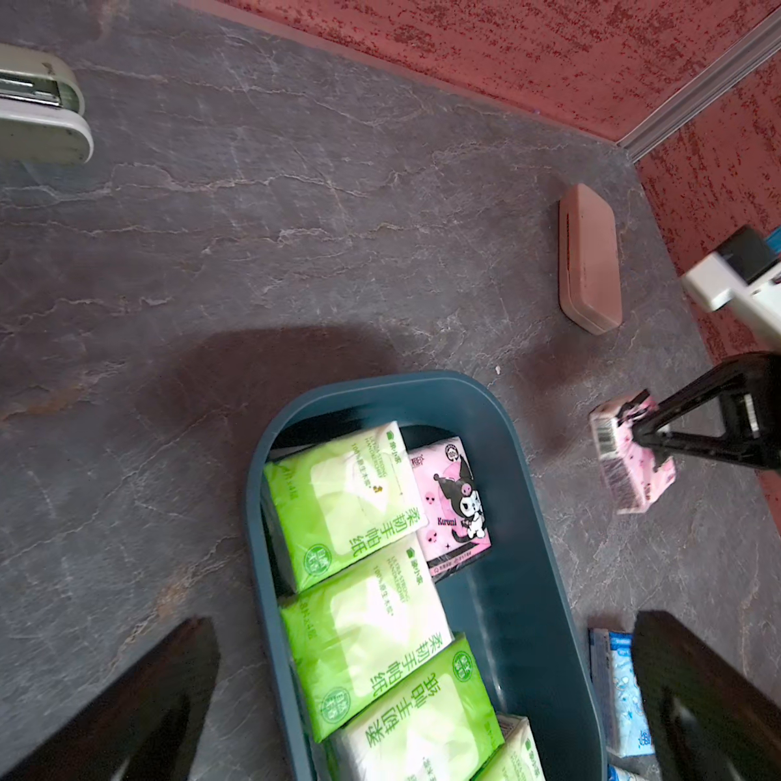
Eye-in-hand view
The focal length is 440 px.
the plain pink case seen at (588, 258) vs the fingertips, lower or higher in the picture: higher
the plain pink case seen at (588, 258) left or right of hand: right
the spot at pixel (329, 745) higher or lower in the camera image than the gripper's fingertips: lower
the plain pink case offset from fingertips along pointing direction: 0.411 m
